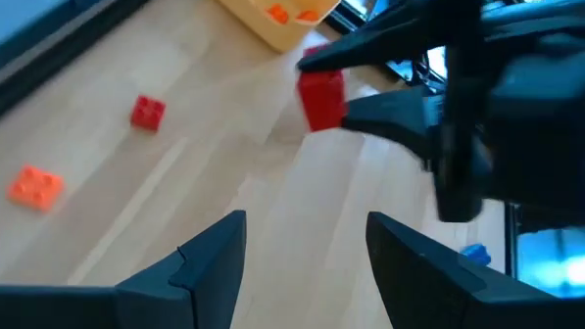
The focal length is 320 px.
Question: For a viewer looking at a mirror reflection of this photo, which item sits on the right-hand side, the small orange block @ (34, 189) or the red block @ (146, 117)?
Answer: the small orange block

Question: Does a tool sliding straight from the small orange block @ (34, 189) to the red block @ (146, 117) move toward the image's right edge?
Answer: yes

